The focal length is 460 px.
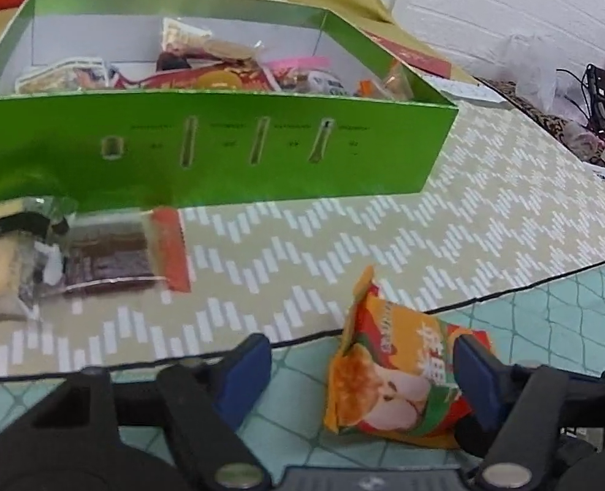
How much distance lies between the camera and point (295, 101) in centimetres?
22.2

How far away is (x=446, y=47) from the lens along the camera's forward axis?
3.053 feet

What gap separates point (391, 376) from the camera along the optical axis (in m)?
0.155

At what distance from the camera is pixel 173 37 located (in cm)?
34.1

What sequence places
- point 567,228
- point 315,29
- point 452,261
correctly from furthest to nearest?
1. point 315,29
2. point 567,228
3. point 452,261

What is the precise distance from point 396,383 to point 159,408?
93 mm

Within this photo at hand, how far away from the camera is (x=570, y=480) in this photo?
0.050 meters

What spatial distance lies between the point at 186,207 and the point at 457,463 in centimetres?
18.5

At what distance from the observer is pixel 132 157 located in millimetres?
209

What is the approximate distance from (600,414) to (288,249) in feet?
0.589

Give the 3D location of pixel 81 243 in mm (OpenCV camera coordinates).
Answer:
(-104, 0, 196)

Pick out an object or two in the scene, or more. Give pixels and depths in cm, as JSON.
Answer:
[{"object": "dark packet", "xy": [110, 260], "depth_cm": 19.5}, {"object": "green box", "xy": [214, 156], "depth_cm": 22.8}, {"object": "table", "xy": [484, 205], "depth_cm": 32.4}, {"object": "orange snack packet", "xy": [398, 370], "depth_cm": 15.7}]

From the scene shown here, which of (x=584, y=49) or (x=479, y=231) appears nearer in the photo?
(x=479, y=231)

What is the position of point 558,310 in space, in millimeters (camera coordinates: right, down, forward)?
(158, 42, 251)

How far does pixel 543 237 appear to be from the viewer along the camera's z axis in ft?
1.032

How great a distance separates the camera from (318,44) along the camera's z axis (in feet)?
1.383

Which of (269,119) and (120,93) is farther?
(269,119)

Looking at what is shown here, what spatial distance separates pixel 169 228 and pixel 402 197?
0.159 meters
